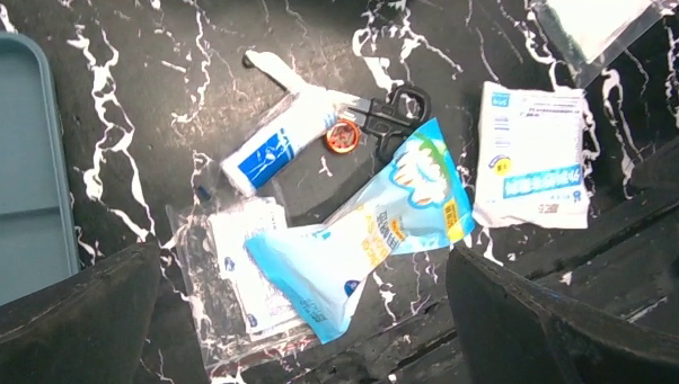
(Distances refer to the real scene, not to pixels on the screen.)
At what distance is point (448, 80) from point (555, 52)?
0.10 metres

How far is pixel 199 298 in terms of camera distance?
33.2 cm

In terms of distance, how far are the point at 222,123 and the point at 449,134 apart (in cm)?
17.4

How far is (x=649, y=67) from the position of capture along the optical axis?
440mm

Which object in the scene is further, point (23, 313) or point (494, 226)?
point (494, 226)

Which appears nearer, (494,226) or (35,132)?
(35,132)

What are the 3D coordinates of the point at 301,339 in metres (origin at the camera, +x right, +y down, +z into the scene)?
(-0.028, 0.107, 0.352)

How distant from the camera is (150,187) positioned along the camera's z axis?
1.067 feet

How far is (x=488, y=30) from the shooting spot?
39.8 centimetres

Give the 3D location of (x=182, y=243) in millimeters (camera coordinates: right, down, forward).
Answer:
(-108, 36, 328)

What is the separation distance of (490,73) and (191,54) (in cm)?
23.2

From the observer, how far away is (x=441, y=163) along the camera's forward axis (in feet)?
1.21

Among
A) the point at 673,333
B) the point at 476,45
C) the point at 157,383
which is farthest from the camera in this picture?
the point at 673,333

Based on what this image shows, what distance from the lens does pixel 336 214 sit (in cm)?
32.6

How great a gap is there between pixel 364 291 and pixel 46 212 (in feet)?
0.74

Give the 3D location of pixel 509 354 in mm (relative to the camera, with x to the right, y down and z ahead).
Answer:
(36, 35, 106)

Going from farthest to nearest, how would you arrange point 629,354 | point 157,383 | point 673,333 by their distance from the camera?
point 673,333 → point 157,383 → point 629,354

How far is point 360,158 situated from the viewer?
366mm

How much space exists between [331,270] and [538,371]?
0.23 metres

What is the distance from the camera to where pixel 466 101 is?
39.1 centimetres

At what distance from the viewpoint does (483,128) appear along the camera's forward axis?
1.232 ft

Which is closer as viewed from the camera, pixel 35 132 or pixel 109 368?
pixel 109 368

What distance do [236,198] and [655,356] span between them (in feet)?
0.96
